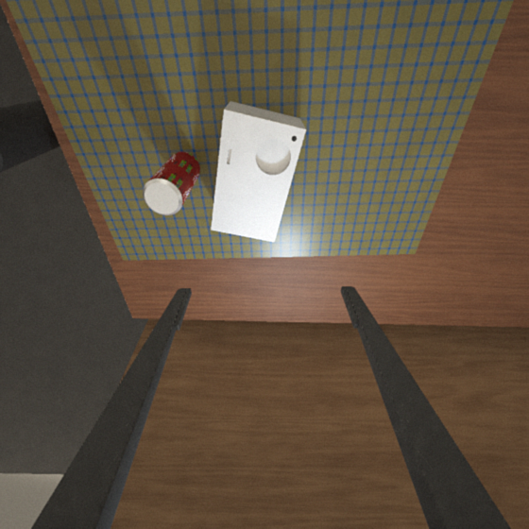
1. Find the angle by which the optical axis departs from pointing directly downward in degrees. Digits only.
38
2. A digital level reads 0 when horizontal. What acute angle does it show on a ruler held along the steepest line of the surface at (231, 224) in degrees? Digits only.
0
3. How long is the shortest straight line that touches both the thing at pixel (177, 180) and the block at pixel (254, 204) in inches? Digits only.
1.5
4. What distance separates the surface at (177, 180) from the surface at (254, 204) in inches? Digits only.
4.8
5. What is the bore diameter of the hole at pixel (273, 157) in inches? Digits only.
2.0
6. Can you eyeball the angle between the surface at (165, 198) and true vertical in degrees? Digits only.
90
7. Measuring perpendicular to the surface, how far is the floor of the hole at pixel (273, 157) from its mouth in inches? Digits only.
0.4
